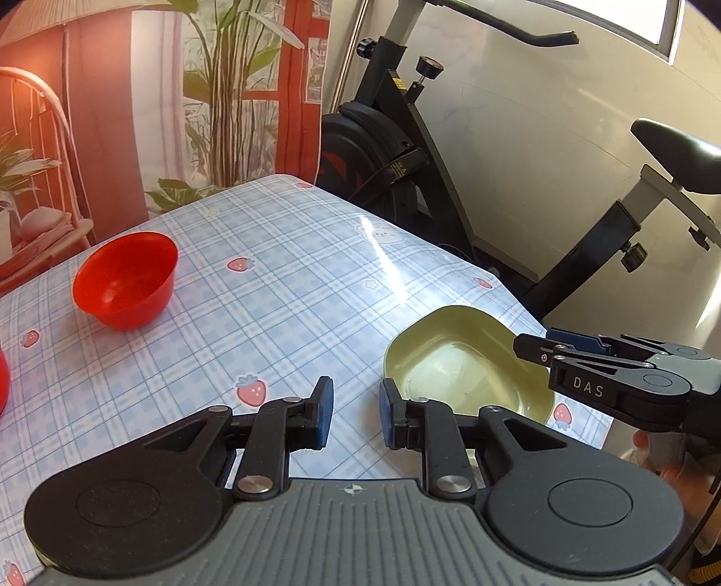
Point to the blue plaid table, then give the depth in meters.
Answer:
[270,293], 0.331 meters

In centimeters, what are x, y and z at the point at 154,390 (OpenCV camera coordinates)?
(-16.5, 7.1, 23.3)

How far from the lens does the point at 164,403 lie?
22.7 cm

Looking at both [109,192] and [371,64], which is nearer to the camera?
[109,192]

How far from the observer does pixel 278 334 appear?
0.301 m

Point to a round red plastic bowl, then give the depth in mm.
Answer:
(125, 280), 288 mm

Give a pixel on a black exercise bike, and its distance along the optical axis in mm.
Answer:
(405,149), 640 mm

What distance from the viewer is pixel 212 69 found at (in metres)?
0.415

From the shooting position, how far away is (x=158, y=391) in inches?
9.19

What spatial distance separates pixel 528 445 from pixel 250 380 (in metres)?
0.229

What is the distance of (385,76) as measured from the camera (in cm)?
59.1

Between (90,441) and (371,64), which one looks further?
(371,64)

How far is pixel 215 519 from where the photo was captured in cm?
4.6

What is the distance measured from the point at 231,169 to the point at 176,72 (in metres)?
0.230

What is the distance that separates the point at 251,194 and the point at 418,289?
279mm

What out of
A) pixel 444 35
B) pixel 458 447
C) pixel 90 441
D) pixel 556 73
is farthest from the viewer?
pixel 444 35

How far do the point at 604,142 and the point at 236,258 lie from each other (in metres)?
0.796

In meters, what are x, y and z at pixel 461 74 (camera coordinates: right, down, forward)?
(0.276, -0.608, 0.712)

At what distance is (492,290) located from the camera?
0.410 meters

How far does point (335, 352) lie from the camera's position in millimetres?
301
